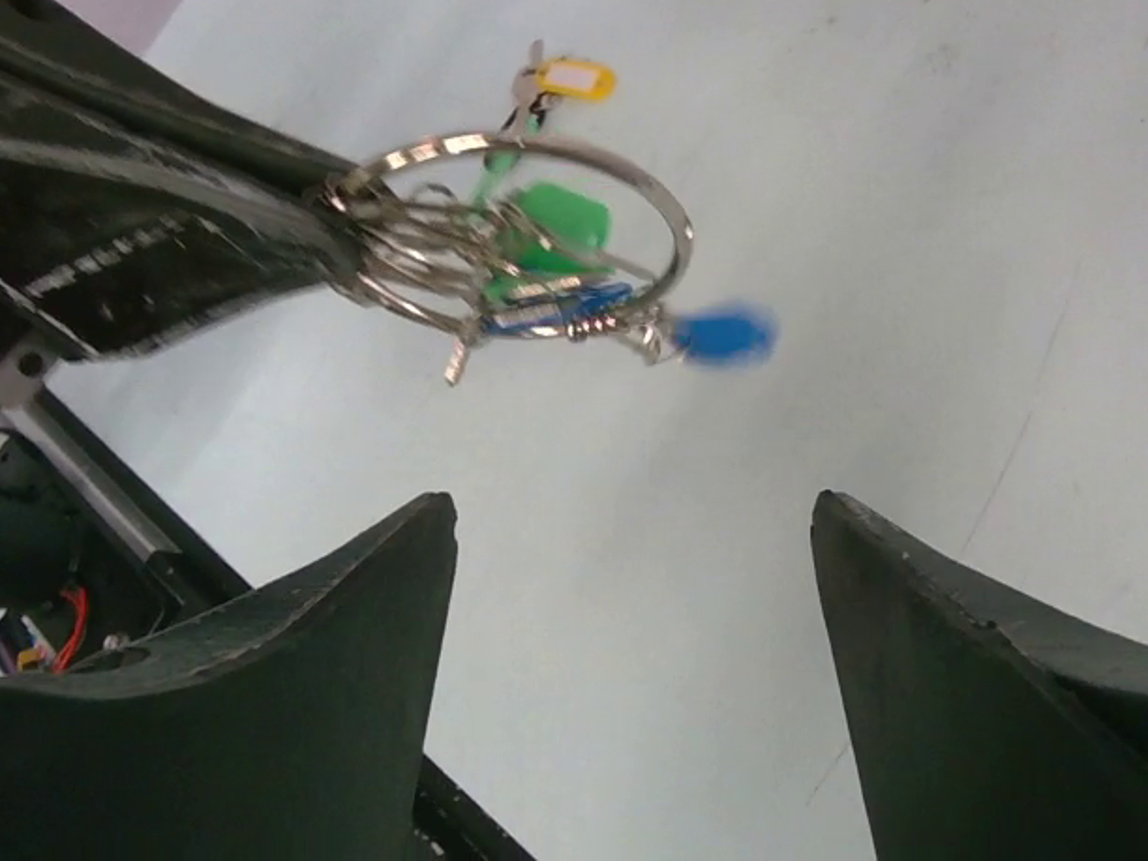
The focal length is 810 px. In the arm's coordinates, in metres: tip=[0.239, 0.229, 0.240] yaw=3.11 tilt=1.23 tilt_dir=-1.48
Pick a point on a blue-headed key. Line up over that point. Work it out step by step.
Blue-headed key: pixel (723, 336)
Going straight down, the gripper lands at: (815, 608)
Error right in the picture ≈ -0.032 m
Error up in the picture ≈ 0.127 m
Picture right, in the arm's axes = (cos(yaw), sin(yaw)) = (cos(3.11), sin(3.11)) = (-1.000, 0.032)
Picture up, in the arm's axes = (-sin(yaw), cos(yaw)) = (-0.032, -1.000)
Move = error right × picture right + error up × picture up = -0.032 × (-1.000, 0.032) + 0.127 × (-0.032, -1.000) = (0.028, -0.128) m
Goal = tip + move = (0.239, 0.229) + (0.028, -0.128) = (0.267, 0.101) m
Length of the move = √(0.028² + (-0.128)²) = 0.131 m
Lined up before the move (within 0.02 m)? 0.131 ≥ 0.02, so no
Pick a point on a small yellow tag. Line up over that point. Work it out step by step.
Small yellow tag: pixel (573, 77)
Going straight down, the gripper lands at: (815, 608)
Error right in the picture ≈ -0.113 m
Error up in the picture ≈ 0.300 m
Picture right, in the arm's axes = (cos(yaw), sin(yaw)) = (cos(3.11), sin(3.11)) = (-1.000, 0.032)
Picture up, in the arm's axes = (-sin(yaw), cos(yaw)) = (-0.032, -1.000)
Move = error right × picture right + error up × picture up = -0.113 × (-1.000, 0.032) + 0.300 × (-0.032, -1.000) = (0.103, -0.304) m
Goal = tip + move = (0.239, 0.229) + (0.103, -0.304) = (0.342, -0.075) m
Length of the move = √(0.103² + (-0.304)²) = 0.321 m
Lined up before the move (within 0.02 m)? 0.321 ≥ 0.02, so no
